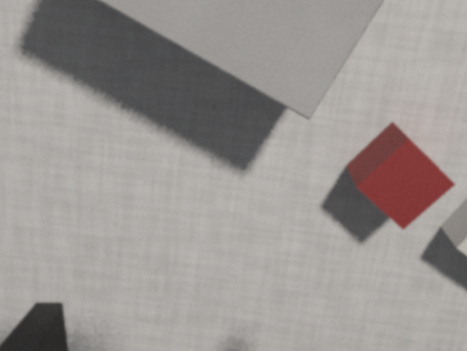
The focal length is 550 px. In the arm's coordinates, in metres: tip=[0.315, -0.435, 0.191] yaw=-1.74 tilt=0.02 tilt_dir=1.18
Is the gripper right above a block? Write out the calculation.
Block: pixel (398, 176)
Spot straight below the gripper: (264, 151)
Error right in the picture: about 0.053 m
Error up in the picture: about -0.001 m
Picture right, in the arm's axes = (cos(yaw), sin(yaw)) = (cos(-1.74), sin(-1.74)) = (-0.168, -0.986)
Picture up, in the arm's axes = (-sin(yaw), cos(yaw)) = (0.986, -0.168)
Move = error right * picture right + error up * picture up = 0.053 * (-0.168, -0.986) + (-0.001) * (0.986, -0.168) = (-0.010, -0.052) m
Target = tip + move = (0.315, -0.435) + (-0.010, -0.052) = (0.305, -0.487) m
Length of the move = sqrt((-0.010)^2 + (-0.052)^2) = 0.053 m
Lined up (within 0.02 m)? 0.053 >= 0.02, so no
